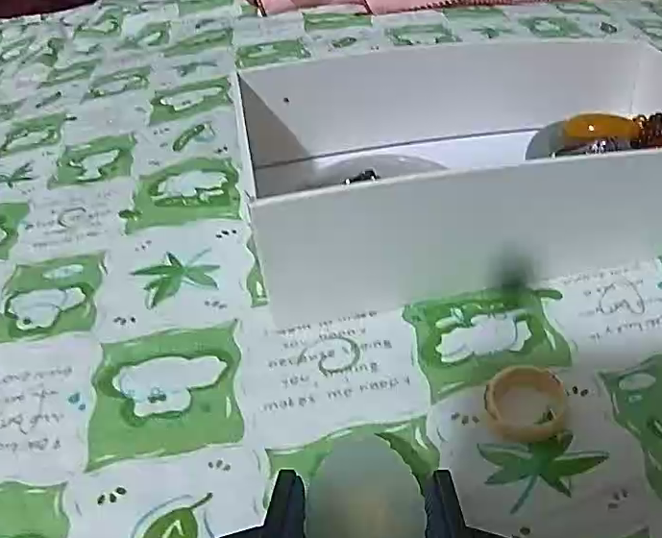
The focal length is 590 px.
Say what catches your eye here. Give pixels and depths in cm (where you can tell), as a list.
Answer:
- tan ring (525,403)
- pale green oval jade stone (364,519): 12.2 cm
- white vivo box (508,226): 16.5 cm

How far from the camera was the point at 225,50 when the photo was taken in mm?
358

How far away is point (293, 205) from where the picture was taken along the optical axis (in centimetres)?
14.8

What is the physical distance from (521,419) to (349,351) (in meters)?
0.052

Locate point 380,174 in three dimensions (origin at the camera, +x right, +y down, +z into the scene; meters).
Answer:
(0.018, -0.036, 0.222)

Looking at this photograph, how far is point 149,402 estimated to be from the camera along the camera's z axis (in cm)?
15.6

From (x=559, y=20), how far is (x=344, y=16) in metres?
0.152

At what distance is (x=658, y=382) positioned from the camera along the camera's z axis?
146 millimetres

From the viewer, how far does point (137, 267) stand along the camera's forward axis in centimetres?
20.0

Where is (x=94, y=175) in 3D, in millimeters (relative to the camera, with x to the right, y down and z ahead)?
(-108, -45, 255)

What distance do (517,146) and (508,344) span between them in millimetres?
116

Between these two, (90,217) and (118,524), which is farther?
(90,217)

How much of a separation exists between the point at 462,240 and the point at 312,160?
97 mm

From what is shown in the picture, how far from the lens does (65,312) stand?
187 mm

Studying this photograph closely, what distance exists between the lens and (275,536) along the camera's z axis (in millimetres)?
95

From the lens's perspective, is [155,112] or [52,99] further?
[52,99]

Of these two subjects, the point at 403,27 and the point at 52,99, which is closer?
the point at 52,99

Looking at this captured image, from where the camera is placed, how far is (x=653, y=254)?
18.5 cm
